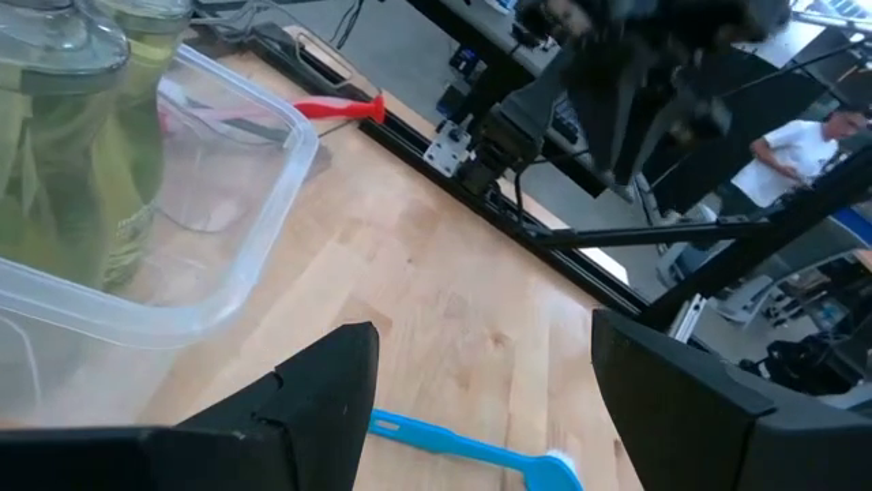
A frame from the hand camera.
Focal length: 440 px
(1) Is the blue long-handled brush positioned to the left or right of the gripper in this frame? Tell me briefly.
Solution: Right, I think.
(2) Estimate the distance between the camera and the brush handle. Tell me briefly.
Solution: Its depth is about 339 millimetres.
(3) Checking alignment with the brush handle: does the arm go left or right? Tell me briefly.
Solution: Left, judging by the image.
